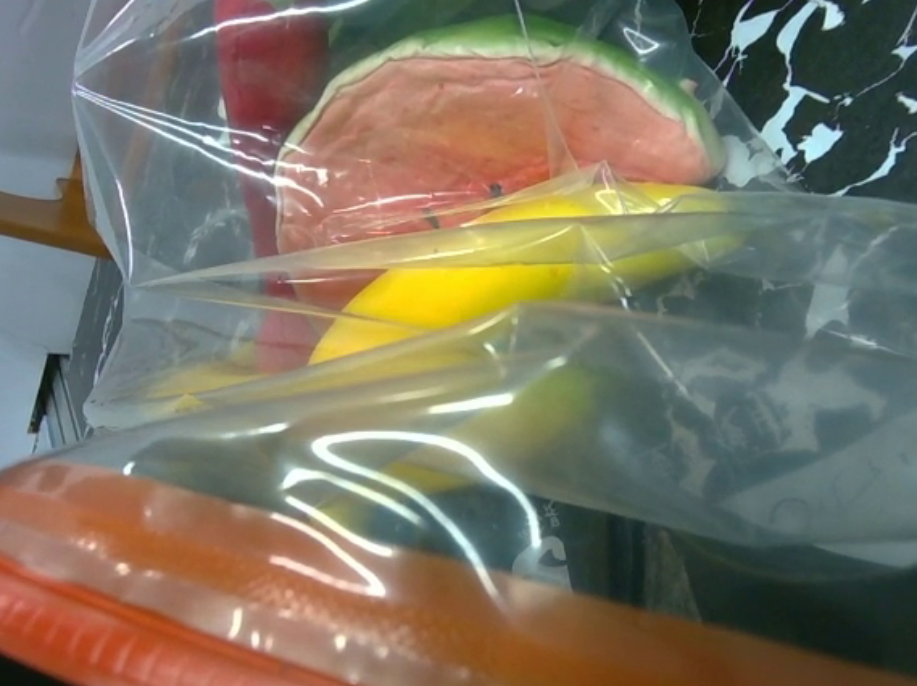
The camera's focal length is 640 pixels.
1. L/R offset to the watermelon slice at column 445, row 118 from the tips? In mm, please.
Approximately 7 mm to the right.
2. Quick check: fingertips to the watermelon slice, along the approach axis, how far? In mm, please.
59 mm along the approach axis.
